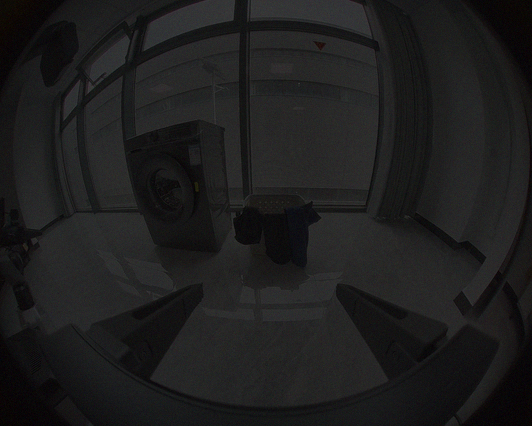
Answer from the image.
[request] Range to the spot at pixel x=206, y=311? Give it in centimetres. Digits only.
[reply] 56.6
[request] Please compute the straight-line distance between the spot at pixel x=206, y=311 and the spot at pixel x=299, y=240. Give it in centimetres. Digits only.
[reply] 60.1
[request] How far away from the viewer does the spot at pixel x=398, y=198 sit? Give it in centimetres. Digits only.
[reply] 119.3
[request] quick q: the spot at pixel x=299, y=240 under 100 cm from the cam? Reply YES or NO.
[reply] YES
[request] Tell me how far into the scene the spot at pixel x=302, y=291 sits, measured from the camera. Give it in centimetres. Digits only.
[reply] 68.0
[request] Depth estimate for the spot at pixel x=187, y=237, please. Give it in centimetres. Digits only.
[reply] 90.6
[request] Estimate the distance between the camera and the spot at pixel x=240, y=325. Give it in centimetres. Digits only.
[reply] 51.8
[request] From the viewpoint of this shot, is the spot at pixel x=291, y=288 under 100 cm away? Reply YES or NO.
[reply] YES
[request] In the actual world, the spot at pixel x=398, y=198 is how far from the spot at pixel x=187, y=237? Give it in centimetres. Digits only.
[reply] 198.4
